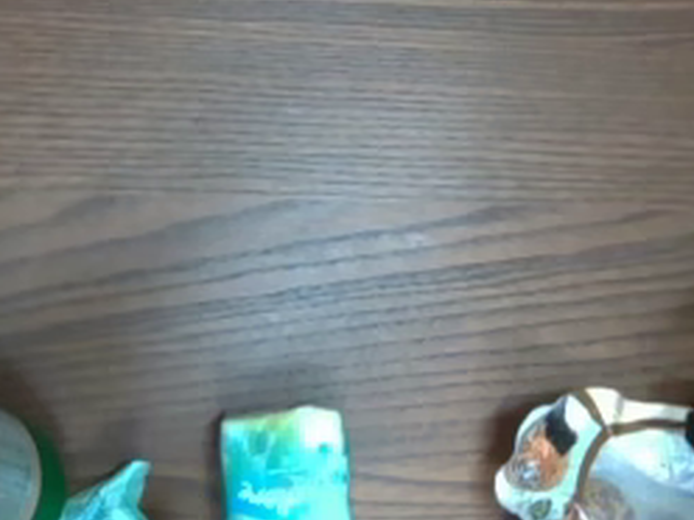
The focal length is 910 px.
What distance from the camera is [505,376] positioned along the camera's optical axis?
424mm

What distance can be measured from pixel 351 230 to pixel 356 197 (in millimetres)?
16

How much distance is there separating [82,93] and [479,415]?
0.760 feet

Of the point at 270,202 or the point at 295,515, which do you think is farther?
the point at 270,202

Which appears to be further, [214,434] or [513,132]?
[513,132]

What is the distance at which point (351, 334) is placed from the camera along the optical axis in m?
0.41

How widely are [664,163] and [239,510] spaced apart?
0.847 feet

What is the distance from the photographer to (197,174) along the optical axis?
408 mm

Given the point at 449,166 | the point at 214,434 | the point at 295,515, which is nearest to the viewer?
the point at 295,515

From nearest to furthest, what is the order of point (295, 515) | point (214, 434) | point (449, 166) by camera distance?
point (295, 515), point (214, 434), point (449, 166)

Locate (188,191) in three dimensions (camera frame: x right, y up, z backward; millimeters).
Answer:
(-72, 31, -407)

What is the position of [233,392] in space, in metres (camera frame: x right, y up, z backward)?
(-0.051, -0.059, -0.402)

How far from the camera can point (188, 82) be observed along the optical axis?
1.349ft

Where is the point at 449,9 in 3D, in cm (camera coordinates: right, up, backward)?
(4.7, 11.7, -43.5)

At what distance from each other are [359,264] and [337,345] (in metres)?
0.04

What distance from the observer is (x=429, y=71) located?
43.1 centimetres

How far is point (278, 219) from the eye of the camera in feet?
1.35

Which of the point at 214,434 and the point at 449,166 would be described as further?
the point at 449,166

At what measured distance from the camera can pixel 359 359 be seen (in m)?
0.41

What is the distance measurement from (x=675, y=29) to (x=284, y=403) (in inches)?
10.30

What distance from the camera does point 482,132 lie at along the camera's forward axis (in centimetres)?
43.3

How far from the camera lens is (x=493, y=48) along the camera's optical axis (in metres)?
0.44

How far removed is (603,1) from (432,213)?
135 millimetres
